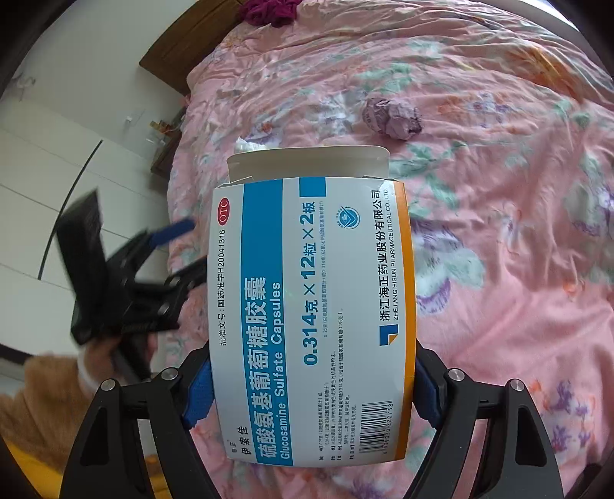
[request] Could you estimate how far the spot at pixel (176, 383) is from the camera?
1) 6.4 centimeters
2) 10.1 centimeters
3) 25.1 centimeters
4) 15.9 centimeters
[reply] 1) 6.4 centimeters
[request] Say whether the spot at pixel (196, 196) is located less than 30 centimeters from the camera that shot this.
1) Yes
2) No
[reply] 2) No
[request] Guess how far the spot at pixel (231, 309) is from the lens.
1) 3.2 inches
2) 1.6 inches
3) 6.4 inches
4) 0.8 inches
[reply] 1) 3.2 inches
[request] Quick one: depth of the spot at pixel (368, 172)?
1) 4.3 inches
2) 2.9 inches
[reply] 1) 4.3 inches
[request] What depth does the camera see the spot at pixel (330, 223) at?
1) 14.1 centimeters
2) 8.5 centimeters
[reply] 2) 8.5 centimeters
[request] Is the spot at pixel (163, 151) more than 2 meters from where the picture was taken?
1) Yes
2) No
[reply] 2) No
